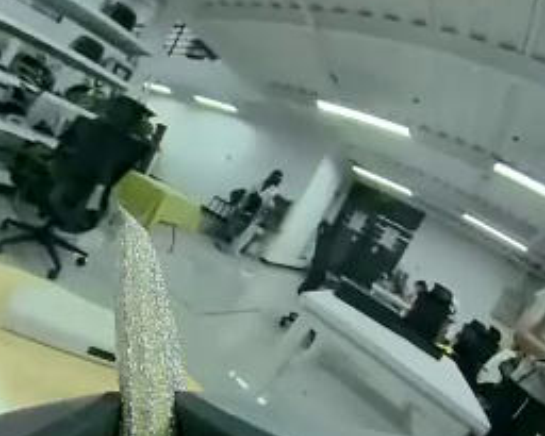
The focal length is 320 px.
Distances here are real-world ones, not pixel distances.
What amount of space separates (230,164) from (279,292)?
2.816 meters

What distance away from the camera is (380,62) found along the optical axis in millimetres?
3599

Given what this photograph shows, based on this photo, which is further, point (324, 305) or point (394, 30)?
point (394, 30)

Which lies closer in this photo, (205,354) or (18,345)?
(18,345)

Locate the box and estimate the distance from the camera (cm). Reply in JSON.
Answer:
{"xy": [64, 320], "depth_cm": 27.4}

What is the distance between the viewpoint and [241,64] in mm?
4909

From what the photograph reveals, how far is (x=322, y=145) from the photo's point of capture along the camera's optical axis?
5957mm

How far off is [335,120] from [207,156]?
2.566 metres

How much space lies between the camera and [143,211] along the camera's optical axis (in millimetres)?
3133

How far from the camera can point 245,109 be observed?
628.5 cm

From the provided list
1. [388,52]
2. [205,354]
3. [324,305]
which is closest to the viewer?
[324,305]

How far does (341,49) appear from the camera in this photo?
3.679m

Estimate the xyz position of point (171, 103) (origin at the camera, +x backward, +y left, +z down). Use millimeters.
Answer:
(-6864, 2155, -2653)

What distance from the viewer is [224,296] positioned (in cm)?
334.2

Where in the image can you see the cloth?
[143,362]

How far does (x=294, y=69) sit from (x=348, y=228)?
3.314m

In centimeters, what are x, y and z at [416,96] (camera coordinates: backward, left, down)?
(-394.1, -178.4, -143.5)

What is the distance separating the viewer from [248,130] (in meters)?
6.295

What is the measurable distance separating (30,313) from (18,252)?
6.697 ft
